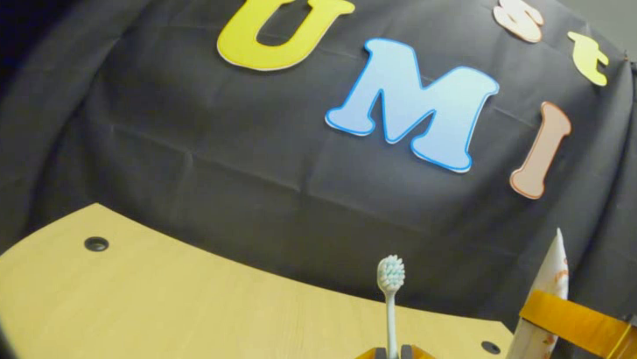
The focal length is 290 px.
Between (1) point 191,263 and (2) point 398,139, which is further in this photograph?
(2) point 398,139

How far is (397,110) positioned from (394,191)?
0.241 m

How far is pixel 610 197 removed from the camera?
0.579 m

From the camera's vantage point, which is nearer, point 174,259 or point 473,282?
point 174,259

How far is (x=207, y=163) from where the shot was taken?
0.700 meters

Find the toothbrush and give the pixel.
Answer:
[390,299]

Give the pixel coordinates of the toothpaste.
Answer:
(525, 354)

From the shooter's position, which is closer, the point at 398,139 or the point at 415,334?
the point at 415,334

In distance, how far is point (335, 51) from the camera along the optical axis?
69.9 cm

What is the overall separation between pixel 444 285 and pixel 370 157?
0.470 m

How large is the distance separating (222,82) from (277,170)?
32.1cm

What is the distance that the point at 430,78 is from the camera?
0.685m

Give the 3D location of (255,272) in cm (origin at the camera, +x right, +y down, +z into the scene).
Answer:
(-14.4, 21.9, 56.8)

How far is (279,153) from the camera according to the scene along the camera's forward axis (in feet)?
2.310

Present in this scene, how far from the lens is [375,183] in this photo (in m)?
0.707

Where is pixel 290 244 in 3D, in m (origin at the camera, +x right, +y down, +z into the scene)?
(-0.076, 0.188, 0.710)

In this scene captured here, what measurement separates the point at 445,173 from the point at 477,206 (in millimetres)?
136

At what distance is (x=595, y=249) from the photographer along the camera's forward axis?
0.563 m

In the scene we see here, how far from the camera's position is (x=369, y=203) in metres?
0.709
